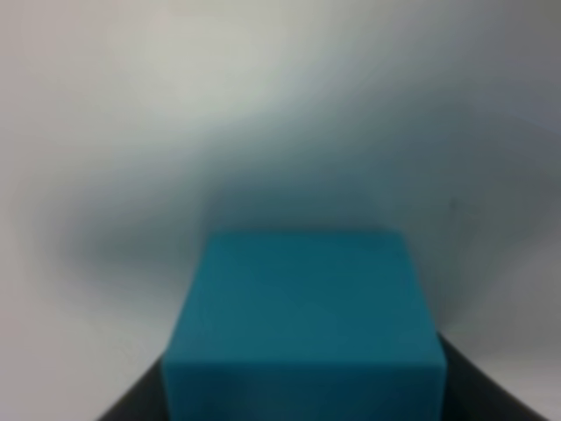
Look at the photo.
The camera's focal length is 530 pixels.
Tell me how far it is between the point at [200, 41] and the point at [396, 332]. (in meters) A string stretched from the point at [200, 41] to the point at [396, 332] would measure 0.064 meters.
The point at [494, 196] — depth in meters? The distance from the camera to the point at [494, 196] is 0.104 meters.
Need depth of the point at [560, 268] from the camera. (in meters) Relative to the camera, the point at [560, 268] sits at a depth of 0.109 meters.
